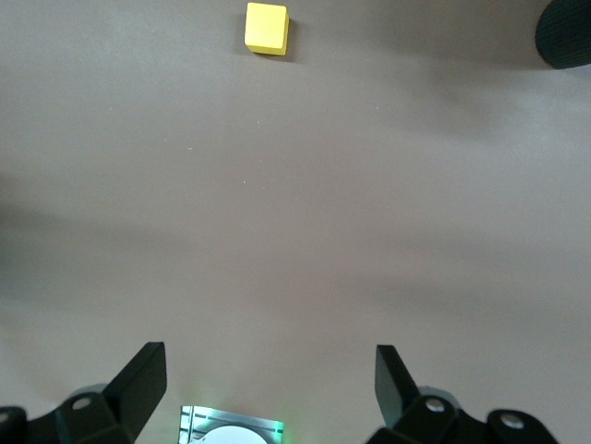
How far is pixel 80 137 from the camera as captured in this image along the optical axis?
1.806ft

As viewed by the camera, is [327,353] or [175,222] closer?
[175,222]

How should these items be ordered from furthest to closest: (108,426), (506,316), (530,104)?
1. (506,316)
2. (530,104)
3. (108,426)

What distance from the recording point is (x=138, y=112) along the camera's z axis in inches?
21.11

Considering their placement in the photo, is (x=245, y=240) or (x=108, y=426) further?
(x=245, y=240)

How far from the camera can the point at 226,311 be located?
2.021 feet

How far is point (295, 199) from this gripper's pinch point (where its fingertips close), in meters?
0.407

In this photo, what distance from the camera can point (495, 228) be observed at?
1.824 feet

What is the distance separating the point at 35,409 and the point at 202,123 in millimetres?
651

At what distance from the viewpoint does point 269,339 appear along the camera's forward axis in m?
0.626

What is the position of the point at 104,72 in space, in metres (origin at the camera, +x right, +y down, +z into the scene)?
(-0.286, -0.223, 0.524)

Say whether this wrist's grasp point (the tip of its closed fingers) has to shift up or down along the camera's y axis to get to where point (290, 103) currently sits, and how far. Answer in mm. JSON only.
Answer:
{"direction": "up", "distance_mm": 236}

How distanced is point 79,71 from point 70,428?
0.576 meters

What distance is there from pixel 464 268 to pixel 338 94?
0.339 m

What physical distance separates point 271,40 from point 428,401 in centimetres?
45.8

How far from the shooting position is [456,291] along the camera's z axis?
58.6 centimetres

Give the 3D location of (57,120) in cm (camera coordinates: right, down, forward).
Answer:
(-37.0, -15.8, 54.5)

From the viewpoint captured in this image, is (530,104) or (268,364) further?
(268,364)

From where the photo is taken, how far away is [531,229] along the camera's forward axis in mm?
554

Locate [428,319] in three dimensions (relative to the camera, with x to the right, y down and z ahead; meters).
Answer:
(0.221, 0.162, 0.601)

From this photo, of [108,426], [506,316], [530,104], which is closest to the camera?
[108,426]

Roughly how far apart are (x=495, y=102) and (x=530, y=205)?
0.168 metres

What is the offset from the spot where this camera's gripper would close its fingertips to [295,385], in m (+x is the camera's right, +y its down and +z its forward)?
(0.006, 0.235, 0.485)

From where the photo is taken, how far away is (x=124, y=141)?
548 mm

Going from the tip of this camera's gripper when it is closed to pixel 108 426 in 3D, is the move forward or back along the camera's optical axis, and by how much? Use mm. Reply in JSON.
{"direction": "back", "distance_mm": 67}

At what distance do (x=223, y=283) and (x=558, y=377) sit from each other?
0.605 m

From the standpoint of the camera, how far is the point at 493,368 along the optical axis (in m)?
0.620
